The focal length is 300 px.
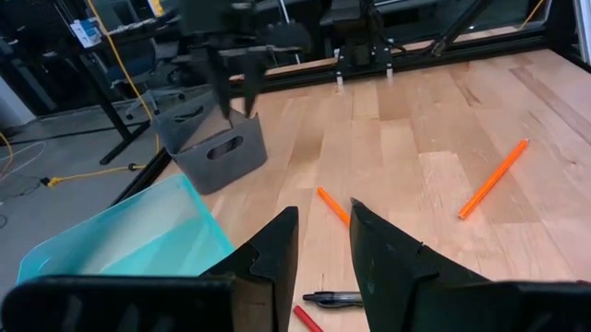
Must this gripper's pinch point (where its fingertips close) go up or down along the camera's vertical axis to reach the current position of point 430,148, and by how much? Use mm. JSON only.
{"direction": "up", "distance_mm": 47}

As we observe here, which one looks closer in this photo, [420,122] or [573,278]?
[573,278]

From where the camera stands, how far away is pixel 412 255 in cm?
6.8

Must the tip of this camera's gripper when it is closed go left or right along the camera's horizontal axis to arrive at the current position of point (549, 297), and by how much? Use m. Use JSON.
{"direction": "right", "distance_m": 0.020}

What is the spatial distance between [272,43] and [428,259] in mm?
330

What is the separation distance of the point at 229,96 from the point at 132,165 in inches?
103.36

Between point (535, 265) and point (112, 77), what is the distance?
14.012ft

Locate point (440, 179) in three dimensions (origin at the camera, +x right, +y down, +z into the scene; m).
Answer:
(0.173, 0.012, 0.363)

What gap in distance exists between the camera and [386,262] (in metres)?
0.072

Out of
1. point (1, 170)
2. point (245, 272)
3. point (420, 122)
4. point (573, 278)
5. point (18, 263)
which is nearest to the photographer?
point (245, 272)

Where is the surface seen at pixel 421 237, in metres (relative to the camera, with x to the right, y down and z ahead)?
(0.126, 0.070, 0.304)

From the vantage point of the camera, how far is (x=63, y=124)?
13.137 feet

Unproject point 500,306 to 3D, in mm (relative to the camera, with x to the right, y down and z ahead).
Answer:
(26, 18, 38)

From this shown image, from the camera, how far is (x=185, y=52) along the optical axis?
364 millimetres

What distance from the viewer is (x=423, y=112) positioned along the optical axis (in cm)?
49.2

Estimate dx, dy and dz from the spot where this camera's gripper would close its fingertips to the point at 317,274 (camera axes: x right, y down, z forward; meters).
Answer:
(0.009, 0.086, 0.189)

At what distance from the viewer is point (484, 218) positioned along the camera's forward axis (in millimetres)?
305

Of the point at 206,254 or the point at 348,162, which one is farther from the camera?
the point at 348,162

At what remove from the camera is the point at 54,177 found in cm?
277.9

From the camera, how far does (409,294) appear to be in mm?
61

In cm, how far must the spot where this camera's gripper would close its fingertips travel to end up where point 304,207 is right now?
27.3

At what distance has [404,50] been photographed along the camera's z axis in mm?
659

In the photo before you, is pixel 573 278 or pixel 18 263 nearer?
pixel 573 278

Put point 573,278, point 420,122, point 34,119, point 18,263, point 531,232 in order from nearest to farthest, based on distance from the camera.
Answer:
point 573,278 < point 531,232 < point 420,122 < point 18,263 < point 34,119

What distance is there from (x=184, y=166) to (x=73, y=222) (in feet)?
7.296

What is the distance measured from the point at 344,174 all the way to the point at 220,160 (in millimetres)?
180

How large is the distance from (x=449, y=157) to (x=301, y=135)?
0.791 ft
